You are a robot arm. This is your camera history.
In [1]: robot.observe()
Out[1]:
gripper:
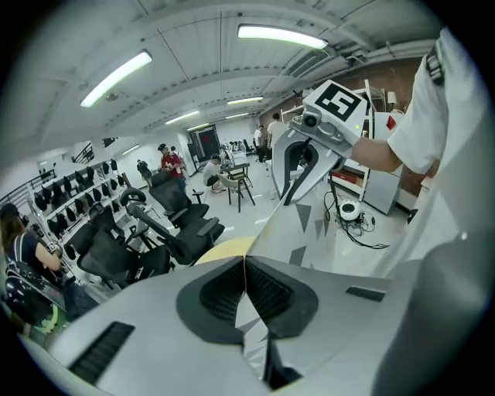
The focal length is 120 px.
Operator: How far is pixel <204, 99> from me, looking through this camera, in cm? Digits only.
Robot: 316.6
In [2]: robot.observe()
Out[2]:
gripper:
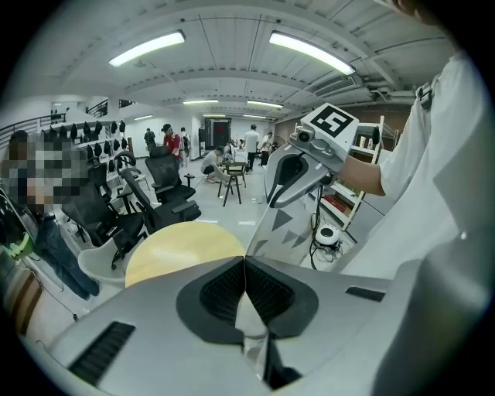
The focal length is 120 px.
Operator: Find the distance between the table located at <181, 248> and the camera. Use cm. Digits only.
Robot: 53.5
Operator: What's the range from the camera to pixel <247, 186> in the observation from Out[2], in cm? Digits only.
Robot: 319.6
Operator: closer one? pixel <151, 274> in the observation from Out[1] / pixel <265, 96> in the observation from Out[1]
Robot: pixel <151, 274> in the observation from Out[1]
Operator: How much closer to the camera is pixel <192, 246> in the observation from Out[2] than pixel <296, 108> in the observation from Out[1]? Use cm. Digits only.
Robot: 218.2
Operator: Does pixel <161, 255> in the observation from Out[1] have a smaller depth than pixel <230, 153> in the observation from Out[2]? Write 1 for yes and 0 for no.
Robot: 1
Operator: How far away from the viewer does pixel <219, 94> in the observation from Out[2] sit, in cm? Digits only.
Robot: 348.3
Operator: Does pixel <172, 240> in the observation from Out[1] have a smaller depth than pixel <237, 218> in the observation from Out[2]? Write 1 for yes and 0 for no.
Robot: 1
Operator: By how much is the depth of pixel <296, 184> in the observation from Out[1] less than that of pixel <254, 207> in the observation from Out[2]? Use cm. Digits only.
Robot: 221.5
